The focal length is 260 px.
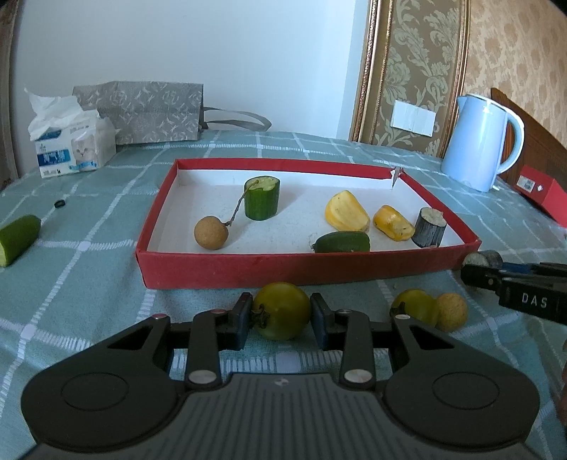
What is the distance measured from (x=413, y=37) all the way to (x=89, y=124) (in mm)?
878

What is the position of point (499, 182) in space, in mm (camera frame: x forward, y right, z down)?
(667, 747, -182)

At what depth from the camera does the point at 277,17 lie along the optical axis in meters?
0.59

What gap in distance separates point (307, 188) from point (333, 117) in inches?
22.58

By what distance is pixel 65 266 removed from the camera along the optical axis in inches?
6.84

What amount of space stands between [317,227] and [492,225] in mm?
344

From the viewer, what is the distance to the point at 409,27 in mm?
556

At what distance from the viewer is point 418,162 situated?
23.40 inches

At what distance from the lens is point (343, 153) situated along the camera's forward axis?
0.53 m

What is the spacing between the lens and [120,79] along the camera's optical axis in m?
0.61

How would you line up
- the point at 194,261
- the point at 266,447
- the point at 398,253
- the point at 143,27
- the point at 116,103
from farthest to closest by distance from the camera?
the point at 143,27, the point at 116,103, the point at 398,253, the point at 194,261, the point at 266,447

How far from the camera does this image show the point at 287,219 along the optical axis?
0.27 m

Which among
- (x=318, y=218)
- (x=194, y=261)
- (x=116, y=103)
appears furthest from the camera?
(x=116, y=103)

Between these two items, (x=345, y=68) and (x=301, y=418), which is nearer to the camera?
(x=301, y=418)

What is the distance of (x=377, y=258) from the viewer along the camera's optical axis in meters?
0.19

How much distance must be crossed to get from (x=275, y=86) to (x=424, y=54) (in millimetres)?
502

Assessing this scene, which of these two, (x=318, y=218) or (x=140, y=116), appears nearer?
(x=318, y=218)

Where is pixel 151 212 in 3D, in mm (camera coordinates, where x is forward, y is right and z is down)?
(196, -105, -19)

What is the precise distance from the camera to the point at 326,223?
10.85 inches

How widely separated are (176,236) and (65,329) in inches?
5.04

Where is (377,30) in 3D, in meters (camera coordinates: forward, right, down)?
(0.557, 0.278, -0.591)

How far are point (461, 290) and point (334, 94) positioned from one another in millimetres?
741
